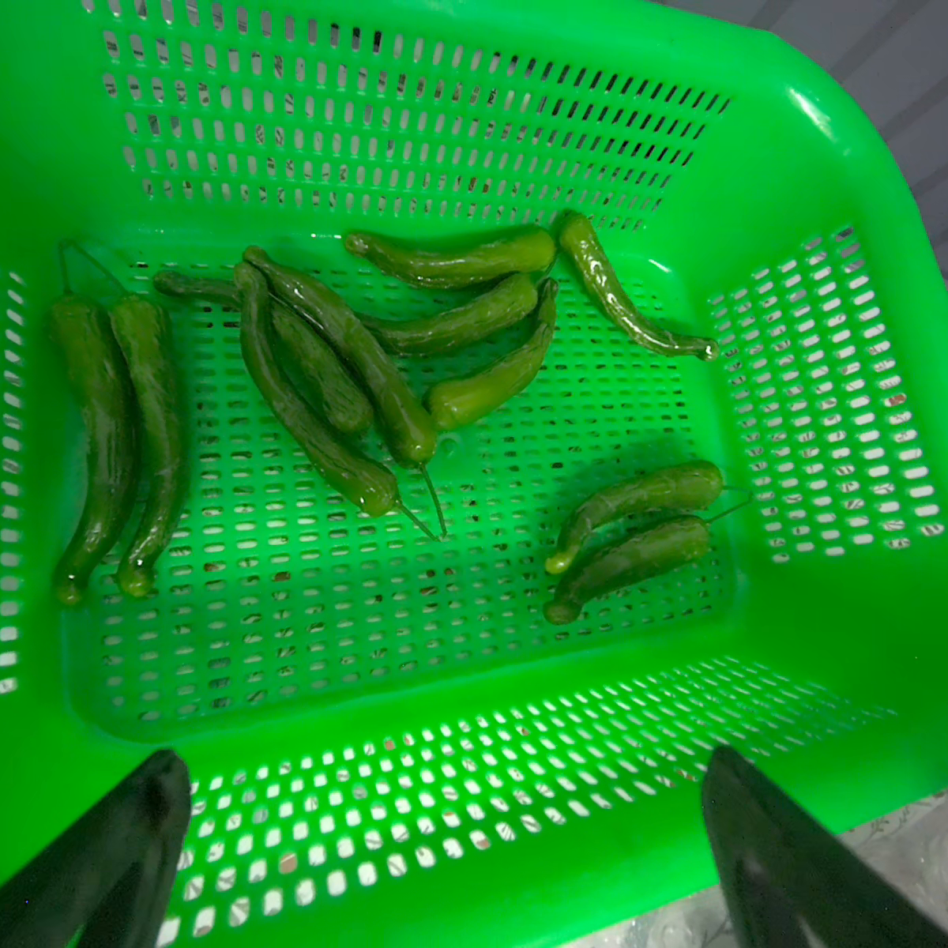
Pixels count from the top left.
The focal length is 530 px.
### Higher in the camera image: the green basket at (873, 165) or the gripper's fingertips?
The green basket at (873, 165)

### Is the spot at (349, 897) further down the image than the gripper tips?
Yes

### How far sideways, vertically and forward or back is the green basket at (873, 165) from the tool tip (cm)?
Right by 18.4 centimeters, up by 9.6 centimeters, forward by 19.2 centimeters

